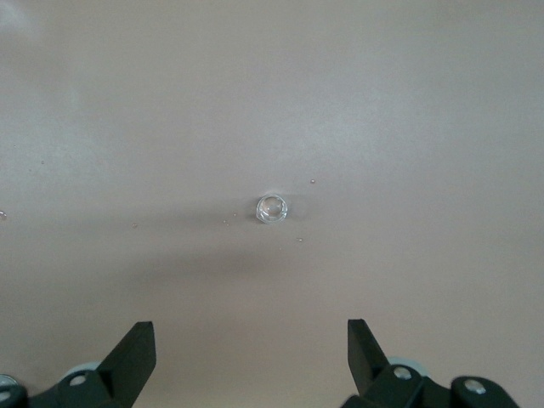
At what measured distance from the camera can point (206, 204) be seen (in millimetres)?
616

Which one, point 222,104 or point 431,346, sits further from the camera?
point 431,346

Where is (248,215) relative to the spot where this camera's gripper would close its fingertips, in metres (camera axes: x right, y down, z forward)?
(-0.036, -0.041, 0.454)

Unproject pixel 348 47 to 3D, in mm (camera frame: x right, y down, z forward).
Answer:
(132, -282, 583)

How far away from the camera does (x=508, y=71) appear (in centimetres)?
59.1

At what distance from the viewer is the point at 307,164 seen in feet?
1.99

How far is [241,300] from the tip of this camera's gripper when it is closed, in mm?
493

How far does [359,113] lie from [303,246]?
0.870ft

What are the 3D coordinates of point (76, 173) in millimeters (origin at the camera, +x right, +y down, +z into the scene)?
(-371, -59, 612)

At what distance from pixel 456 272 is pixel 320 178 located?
32.0 cm

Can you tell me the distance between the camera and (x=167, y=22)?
578mm

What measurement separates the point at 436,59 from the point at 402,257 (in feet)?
1.21

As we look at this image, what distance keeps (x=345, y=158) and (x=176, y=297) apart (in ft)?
1.37

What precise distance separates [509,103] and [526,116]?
0.04 metres

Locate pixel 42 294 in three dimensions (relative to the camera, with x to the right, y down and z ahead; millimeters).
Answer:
(-456, 176, 641)

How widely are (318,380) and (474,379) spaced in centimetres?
62.9

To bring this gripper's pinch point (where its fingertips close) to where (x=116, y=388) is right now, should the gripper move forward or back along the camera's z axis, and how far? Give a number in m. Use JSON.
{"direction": "back", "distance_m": 0.046}

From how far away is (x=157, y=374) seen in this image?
2.160 ft

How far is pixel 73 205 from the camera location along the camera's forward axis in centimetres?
61.9

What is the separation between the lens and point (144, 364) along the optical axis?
151mm

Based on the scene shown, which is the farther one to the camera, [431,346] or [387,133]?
[431,346]

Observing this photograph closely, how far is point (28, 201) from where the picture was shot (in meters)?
0.62

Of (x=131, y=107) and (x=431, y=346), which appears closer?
(x=131, y=107)

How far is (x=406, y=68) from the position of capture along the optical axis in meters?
0.59

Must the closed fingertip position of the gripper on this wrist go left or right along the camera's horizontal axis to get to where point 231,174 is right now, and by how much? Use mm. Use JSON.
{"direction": "left", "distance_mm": 67}
